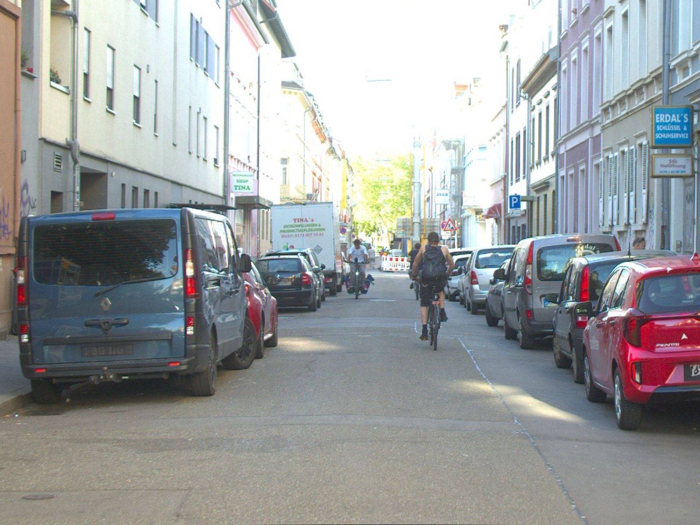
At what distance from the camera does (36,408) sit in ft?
49.5

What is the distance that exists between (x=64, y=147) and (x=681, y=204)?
40.6ft

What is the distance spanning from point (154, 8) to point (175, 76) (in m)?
3.69

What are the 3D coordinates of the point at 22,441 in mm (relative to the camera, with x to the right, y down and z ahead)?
(-2565, 1396, 11793)

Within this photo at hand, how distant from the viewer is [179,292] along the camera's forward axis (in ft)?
48.3

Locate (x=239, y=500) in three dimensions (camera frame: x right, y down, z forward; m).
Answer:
(-0.65, 1.39, 8.87)

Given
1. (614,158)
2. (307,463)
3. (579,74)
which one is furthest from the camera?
(579,74)

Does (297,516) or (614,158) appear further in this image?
(614,158)

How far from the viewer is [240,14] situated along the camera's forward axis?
2195 inches

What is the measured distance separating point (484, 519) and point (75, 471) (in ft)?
10.3

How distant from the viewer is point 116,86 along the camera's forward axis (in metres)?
31.6

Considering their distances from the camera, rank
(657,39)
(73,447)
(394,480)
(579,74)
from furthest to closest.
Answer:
1. (579,74)
2. (657,39)
3. (73,447)
4. (394,480)

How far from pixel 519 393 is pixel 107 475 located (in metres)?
7.23

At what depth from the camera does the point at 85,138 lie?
28477mm

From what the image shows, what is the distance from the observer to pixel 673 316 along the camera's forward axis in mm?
12899

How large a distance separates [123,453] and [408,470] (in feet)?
7.27

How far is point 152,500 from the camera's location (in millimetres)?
8818

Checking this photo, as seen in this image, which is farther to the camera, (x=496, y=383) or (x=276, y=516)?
(x=496, y=383)

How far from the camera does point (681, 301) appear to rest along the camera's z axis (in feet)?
42.2

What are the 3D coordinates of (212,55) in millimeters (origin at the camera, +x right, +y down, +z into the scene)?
(-4394, -6595, 48092)

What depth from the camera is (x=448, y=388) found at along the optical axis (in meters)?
16.5

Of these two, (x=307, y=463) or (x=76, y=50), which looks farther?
(x=76, y=50)

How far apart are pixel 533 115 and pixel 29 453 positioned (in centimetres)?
5672
